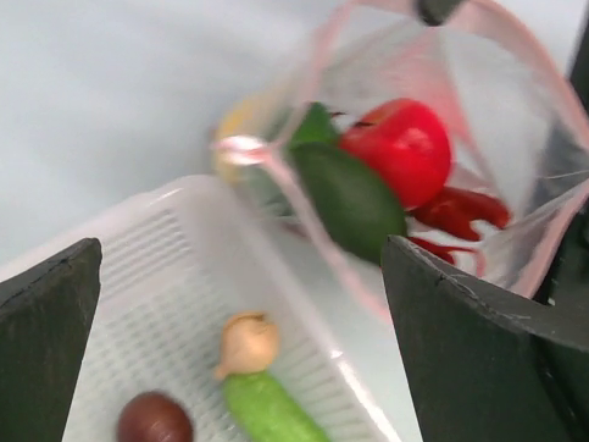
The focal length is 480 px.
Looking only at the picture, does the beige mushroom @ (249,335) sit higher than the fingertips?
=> no
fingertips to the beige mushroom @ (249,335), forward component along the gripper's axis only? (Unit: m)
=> 0.063 m
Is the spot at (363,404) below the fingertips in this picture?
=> yes
